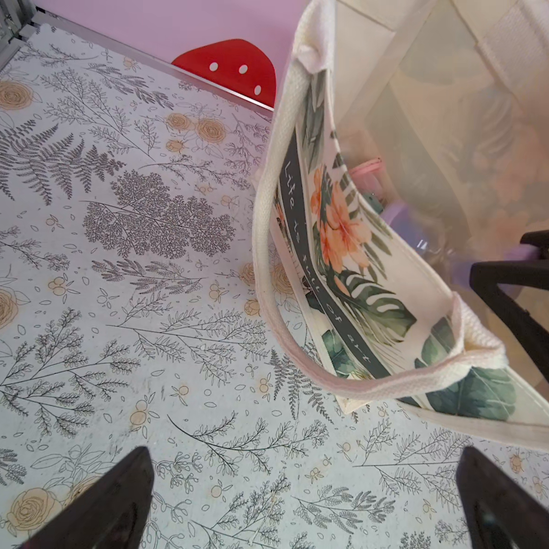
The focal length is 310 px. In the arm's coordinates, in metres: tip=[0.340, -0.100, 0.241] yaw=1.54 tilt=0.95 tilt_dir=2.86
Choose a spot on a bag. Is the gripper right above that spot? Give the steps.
Bag: pixel (455, 69)
Spot straight below the gripper: (229, 444)
Error right in the picture: about 0.110 m
Error up in the picture: about 0.228 m
Picture right, in the arm's axes = (cos(yaw), sin(yaw)) = (cos(1.54), sin(1.54)) = (0.031, 1.000)
Picture up, in the arm's axes = (-sin(yaw), cos(yaw)) = (-1.000, 0.031)
Move = error right * picture right + error up * picture up = 0.110 * (0.031, 1.000) + 0.228 * (-1.000, 0.031) = (-0.225, 0.117) m
New position = tip + move = (0.340, -0.100) + (-0.225, 0.117) = (0.115, 0.017) m
Distance to move = sqrt((-0.225)^2 + 0.117^2) = 0.254 m
Lined up (within 0.02 m)? 0.254 >= 0.02, so no
